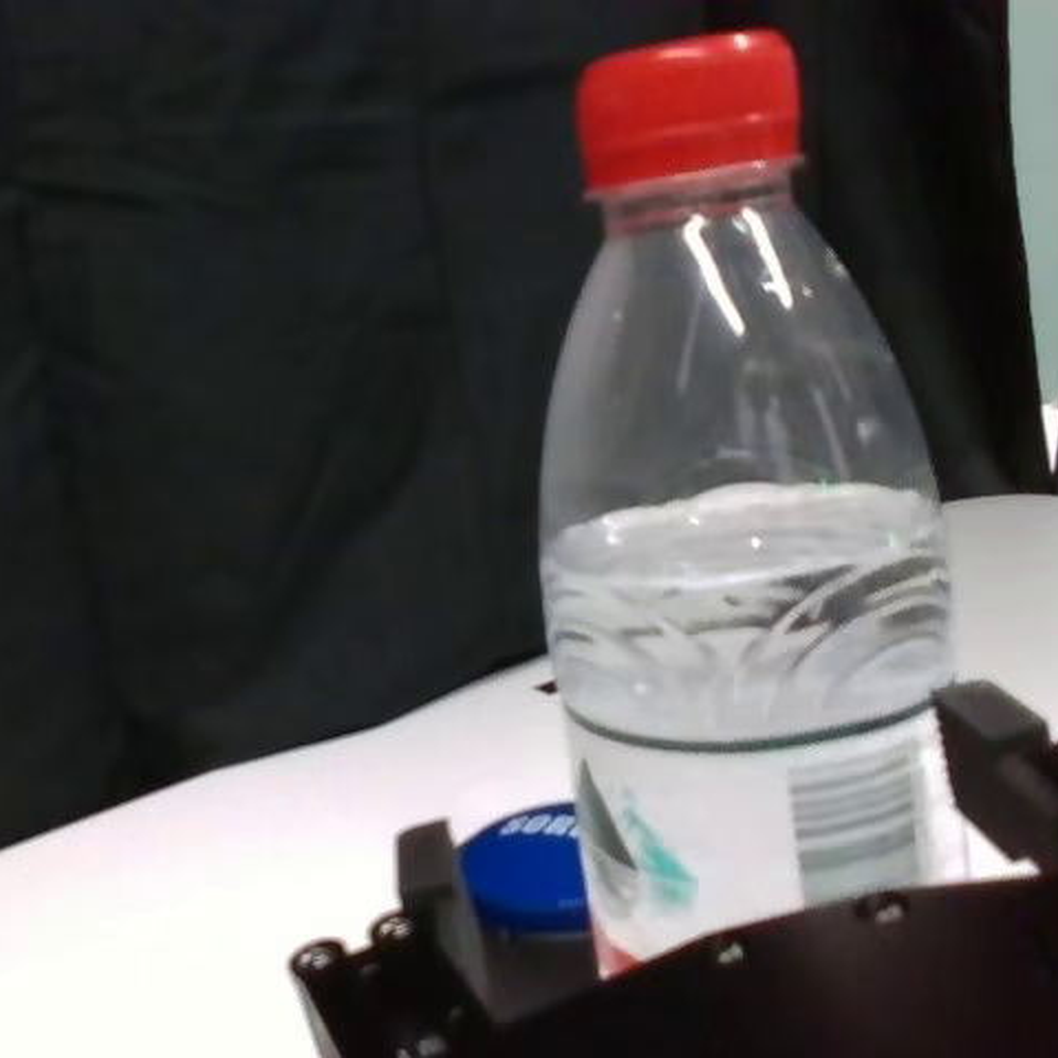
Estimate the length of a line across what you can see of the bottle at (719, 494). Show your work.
Physical size ≈ 5.8 cm
Opposite edges: (543, 522), (926, 462)
Size in pixels = √((926 - 543)² + (522 - 462)²) = 388 px
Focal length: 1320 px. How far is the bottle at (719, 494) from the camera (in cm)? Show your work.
Distance = focal length × physical size / size in pixels = 1320 × 5.8 / 388 = 19.7 cm
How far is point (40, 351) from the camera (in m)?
0.523
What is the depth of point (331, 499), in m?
0.576
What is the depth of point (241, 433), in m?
0.554
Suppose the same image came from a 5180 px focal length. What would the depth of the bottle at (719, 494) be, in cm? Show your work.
Distance = focal length × physical size / size in pixels = 5180 × 5.8 / 388 = 77.4 cm
